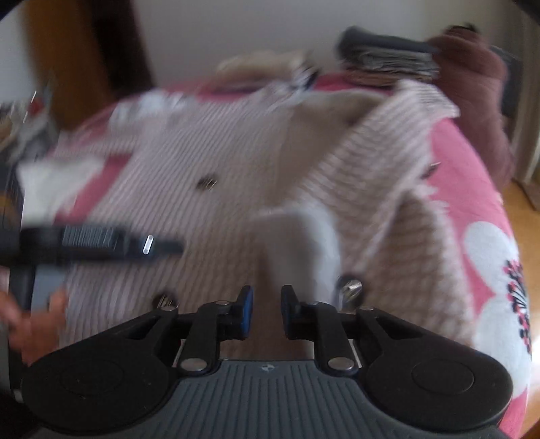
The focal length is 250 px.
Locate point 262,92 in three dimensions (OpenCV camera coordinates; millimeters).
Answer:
(-11, -320, 519)

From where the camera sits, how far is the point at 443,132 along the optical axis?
0.353 meters

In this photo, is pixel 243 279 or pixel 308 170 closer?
pixel 243 279

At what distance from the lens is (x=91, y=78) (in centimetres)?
156.5

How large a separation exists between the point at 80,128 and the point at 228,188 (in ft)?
3.256

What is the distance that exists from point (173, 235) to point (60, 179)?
0.310 m

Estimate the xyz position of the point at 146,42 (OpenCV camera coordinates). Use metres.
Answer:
(-0.940, -1.463, 1.367)

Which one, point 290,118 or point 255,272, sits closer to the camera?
point 255,272

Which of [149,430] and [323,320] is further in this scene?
[323,320]

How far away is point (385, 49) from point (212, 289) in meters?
0.649

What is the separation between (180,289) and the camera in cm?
21.7

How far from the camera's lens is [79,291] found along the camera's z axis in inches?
8.72

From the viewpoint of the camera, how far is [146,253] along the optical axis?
0.164 metres

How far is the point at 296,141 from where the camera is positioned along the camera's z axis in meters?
0.351

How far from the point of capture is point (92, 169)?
387 millimetres

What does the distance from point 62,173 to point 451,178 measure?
25.48 inches

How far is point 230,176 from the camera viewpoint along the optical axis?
320mm
